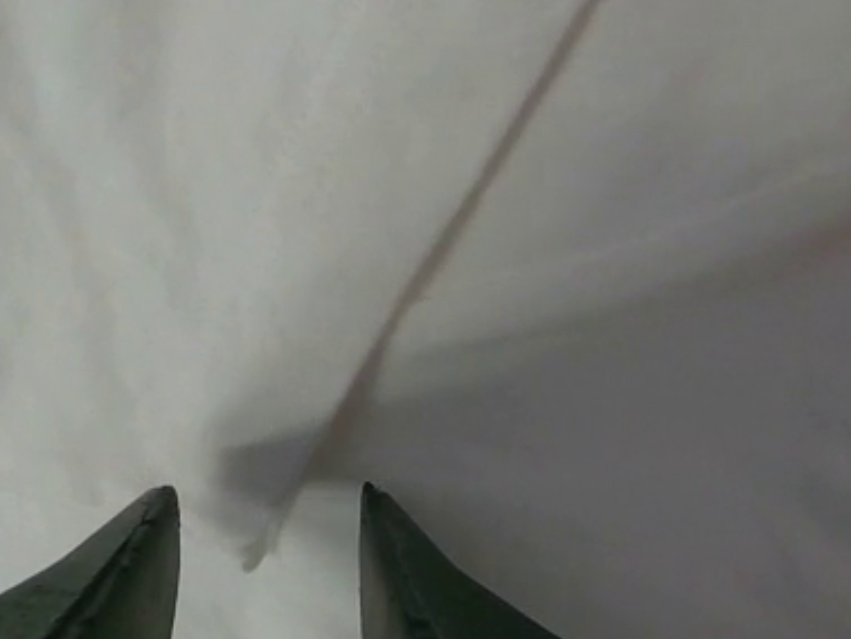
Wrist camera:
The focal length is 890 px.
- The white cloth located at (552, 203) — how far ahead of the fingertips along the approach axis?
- 0.7 in
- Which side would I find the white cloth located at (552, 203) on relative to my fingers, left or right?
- Right
